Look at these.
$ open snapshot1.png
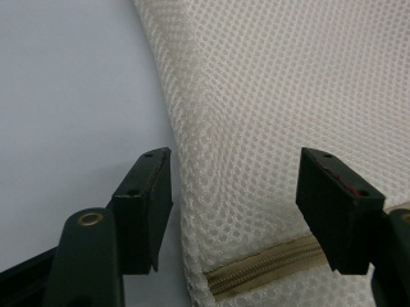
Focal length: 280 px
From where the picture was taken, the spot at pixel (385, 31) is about 18.2 centimetres away.
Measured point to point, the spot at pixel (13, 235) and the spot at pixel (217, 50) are 13.1 centimetres apart.
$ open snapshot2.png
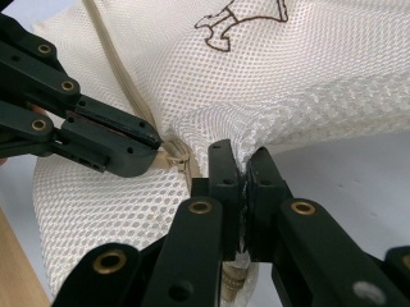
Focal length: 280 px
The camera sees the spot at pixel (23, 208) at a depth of 25.2 centimetres.
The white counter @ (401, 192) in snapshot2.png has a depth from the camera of 16.1 centimetres.
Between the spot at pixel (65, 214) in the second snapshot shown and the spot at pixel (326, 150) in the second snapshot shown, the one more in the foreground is the spot at pixel (65, 214) in the second snapshot shown.
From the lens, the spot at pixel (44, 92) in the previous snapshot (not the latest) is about 14.0 centimetres away.
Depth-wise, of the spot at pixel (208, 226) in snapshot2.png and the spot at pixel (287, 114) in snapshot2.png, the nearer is the spot at pixel (208, 226) in snapshot2.png.
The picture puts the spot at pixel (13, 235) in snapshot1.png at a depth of 11.3 centimetres.
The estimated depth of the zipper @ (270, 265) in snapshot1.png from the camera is 9.3 centimetres.
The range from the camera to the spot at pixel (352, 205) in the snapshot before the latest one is 6.9 centimetres.
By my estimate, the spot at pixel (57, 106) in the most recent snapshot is 12.9 centimetres from the camera.
